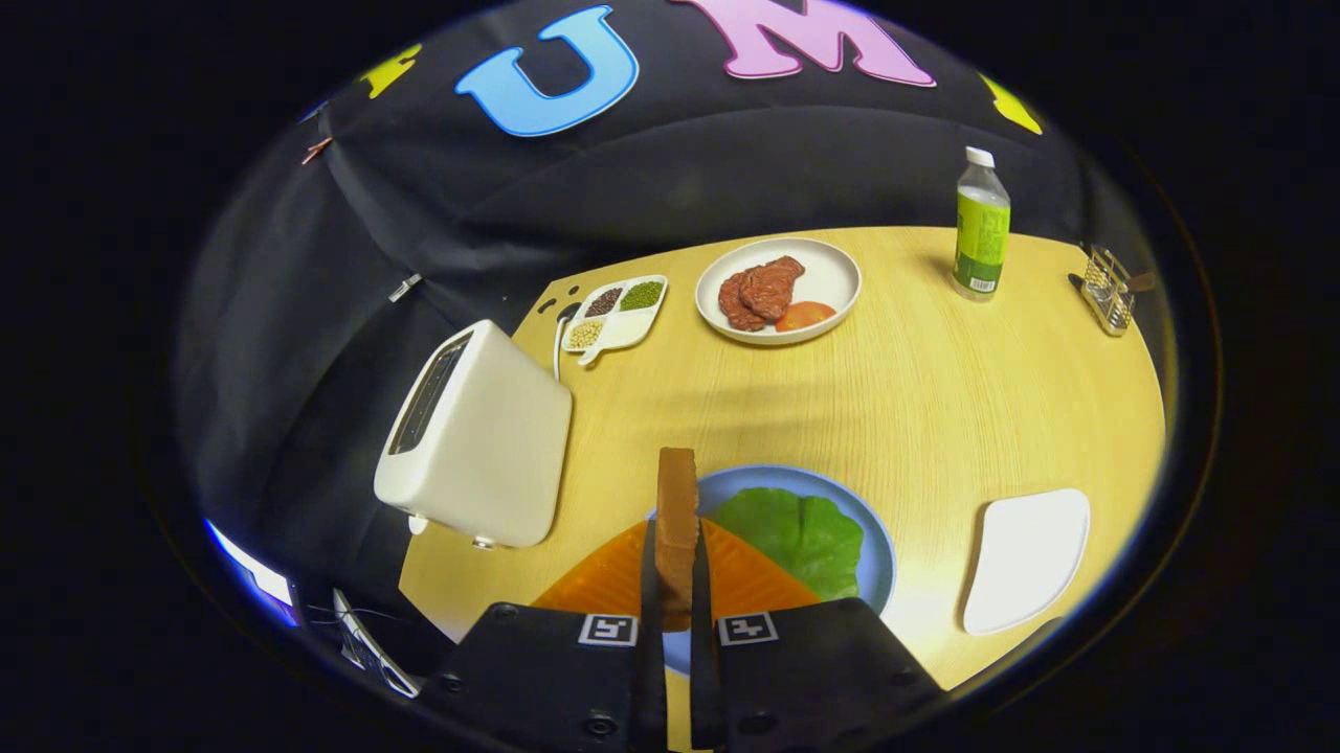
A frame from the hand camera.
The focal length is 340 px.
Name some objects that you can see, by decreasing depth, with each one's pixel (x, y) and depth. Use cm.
- white divided sauce dish: [620, 329]; 44.2 cm
- white plate: [831, 277]; 37.2 cm
- brown meat patty: [740, 317]; 37.1 cm
- brown meat patty: [767, 290]; 36.4 cm
- tomato slice: [800, 315]; 34.6 cm
- white toaster: [475, 448]; 23.3 cm
- green lettuce leaf: [811, 539]; 19.6 cm
- blue plate: [876, 567]; 16.9 cm

